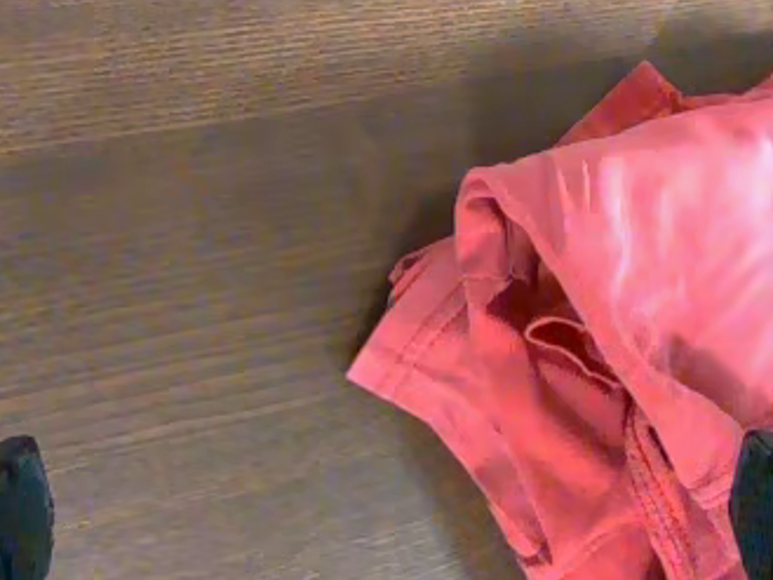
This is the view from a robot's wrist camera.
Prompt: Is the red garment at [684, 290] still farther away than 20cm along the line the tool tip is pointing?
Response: no

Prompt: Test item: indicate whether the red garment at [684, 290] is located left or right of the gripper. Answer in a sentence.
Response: The side of the gripper that the red garment at [684, 290] is on is the right.

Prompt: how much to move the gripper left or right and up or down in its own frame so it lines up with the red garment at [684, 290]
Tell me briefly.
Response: You'd move 8.5cm right and 4.9cm down.

